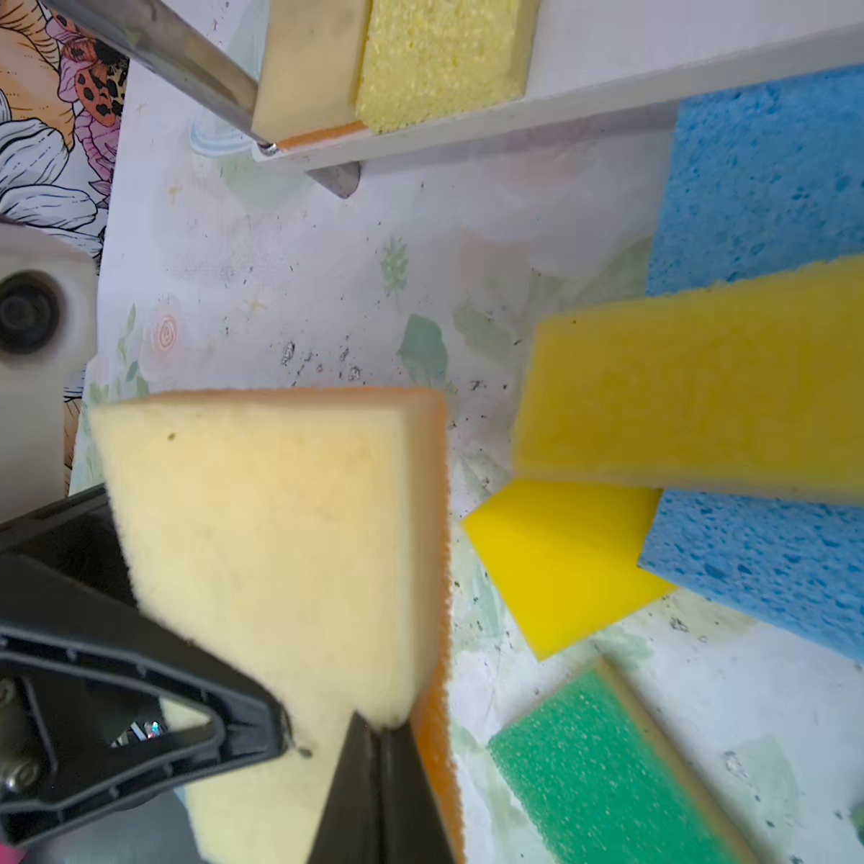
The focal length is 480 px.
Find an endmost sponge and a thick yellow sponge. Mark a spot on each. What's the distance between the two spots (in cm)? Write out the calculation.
Endmost sponge: at (279, 496), depth ≈ 8.4 cm
Thick yellow sponge: at (725, 388), depth ≈ 16.1 cm
Difference across the image ≈ 13.6 cm
Depth difference = 16.1 - 8.4 = 7.7 cm
Total distance = √(difference across the image² + depth difference²) = √(13.6² + 7.7²) = 15.6 cm
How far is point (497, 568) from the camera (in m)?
0.231
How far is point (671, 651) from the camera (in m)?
0.210
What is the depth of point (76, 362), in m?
0.127
